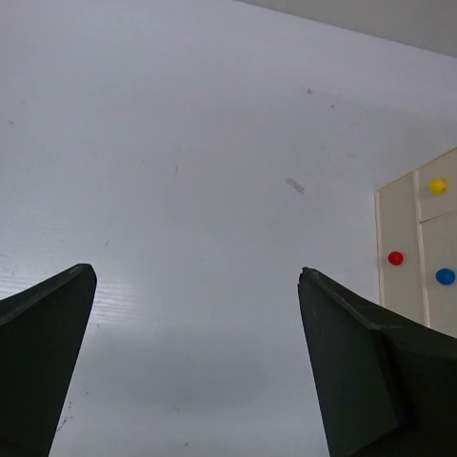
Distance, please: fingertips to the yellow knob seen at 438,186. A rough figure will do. 42 cm
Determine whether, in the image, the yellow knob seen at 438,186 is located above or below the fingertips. above
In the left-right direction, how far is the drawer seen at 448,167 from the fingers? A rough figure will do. right 29 cm
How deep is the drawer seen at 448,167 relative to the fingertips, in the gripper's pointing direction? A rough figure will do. 26 cm
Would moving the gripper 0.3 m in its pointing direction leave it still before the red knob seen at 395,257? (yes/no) no
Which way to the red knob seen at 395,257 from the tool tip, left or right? right
